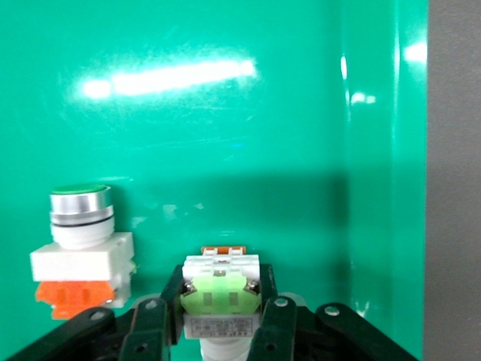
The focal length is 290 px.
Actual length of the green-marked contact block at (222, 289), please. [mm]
36
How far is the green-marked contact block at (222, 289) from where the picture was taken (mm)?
131
